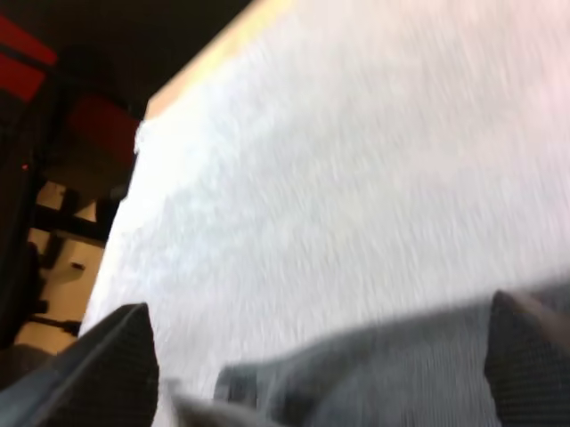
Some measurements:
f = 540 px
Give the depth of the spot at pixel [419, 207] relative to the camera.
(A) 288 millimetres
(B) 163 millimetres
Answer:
(A) 288 millimetres
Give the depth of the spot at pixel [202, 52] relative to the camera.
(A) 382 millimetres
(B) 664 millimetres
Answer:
(B) 664 millimetres
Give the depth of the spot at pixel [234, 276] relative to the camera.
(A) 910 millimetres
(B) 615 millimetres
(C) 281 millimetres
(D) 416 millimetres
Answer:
(D) 416 millimetres
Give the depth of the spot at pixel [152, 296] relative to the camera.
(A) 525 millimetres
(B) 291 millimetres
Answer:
(A) 525 millimetres
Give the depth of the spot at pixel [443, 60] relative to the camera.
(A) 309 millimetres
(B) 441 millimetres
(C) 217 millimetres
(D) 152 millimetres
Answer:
(A) 309 millimetres
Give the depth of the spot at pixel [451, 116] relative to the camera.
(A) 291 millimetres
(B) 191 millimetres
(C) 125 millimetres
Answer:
(A) 291 millimetres
